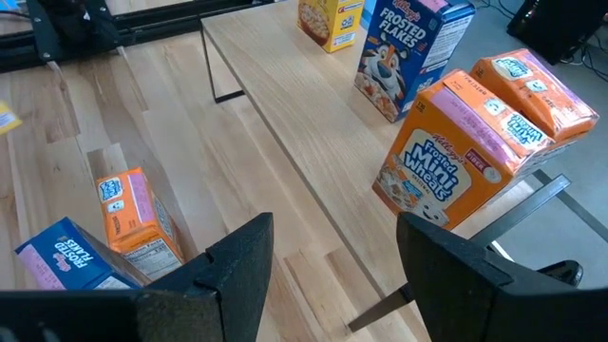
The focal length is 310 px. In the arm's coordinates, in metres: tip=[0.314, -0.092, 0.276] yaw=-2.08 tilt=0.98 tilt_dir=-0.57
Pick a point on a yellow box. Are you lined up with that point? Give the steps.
Yellow box: at (323, 20)
Going straight down, the gripper lands at: (297, 335)
Error right in the picture ≈ 0.013 m
Error up in the picture ≈ 0.307 m
Picture right, in the arm's axes = (cos(yaw), sin(yaw)) = (cos(-2.08), sin(-2.08)) = (-0.487, -0.873)
Picture up, in the arm's axes = (-sin(yaw), cos(yaw)) = (0.873, -0.487)
Move = error right * picture right + error up * picture up = 0.013 * (-0.487, -0.873) + 0.307 * (0.873, -0.487) = (0.262, -0.161) m
New position = tip + move = (0.314, -0.092) + (0.262, -0.161) = (0.576, -0.253) m
Length of the move = sqrt(0.262^2 + (-0.161)^2) = 0.308 m
Lined up (within 0.02 m)? 0.308 >= 0.02, so no
